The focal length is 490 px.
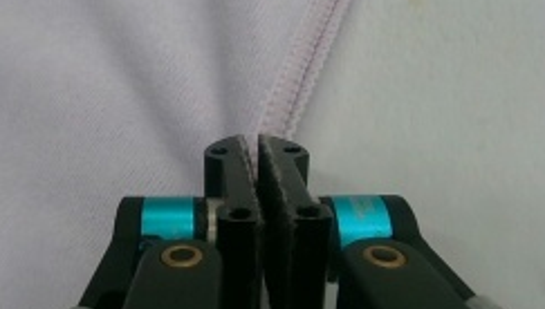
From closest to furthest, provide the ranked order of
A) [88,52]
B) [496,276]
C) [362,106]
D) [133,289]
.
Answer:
1. [133,289]
2. [496,276]
3. [362,106]
4. [88,52]

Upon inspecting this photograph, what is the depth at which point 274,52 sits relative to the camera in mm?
142

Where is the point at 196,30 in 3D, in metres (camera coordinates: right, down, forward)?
(-0.024, -0.039, 0.150)

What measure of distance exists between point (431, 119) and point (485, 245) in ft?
0.108

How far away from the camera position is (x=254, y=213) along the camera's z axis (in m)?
0.082

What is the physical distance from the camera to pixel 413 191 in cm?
11.8

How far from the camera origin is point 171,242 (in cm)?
7.5

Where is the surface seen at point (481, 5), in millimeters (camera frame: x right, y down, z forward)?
(56, -41, 143)

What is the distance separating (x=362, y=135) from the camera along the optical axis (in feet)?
0.415

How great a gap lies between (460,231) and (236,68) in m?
0.072

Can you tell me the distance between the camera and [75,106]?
5.34 inches

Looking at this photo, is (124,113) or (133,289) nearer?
(133,289)

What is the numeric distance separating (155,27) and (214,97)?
0.035 m

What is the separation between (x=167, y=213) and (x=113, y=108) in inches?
2.27

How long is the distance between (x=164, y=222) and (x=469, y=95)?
0.086 metres

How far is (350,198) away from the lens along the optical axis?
9.0cm

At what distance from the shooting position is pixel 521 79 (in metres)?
0.130

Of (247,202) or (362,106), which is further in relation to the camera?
(362,106)

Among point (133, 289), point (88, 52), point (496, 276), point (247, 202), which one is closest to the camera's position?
point (133, 289)

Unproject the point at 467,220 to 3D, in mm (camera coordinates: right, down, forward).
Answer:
(42, 15, 114)

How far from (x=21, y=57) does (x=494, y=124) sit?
143 millimetres

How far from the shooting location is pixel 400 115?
0.128 m

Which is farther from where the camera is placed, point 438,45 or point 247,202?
point 438,45
